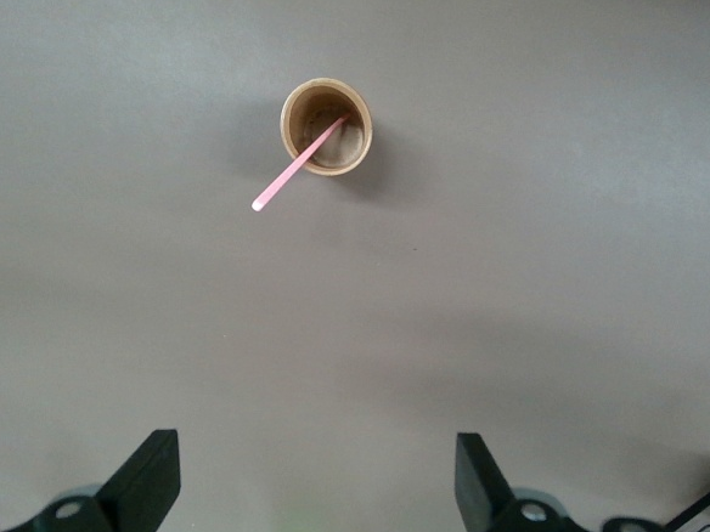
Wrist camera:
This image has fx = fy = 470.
The camera sees the spot at pixel [376, 243] at a depth of 56 centimeters.
From the viewpoint of this photo, the spot at pixel [492, 168] is 54 centimeters away.
Taking depth into account, the spot at pixel [246, 452] and the spot at pixel [328, 218] are 33 centimeters apart.
Measured in 3D, the distance from the spot at pixel [531, 324] to the spot at pixel [376, 243] is 22 centimeters.
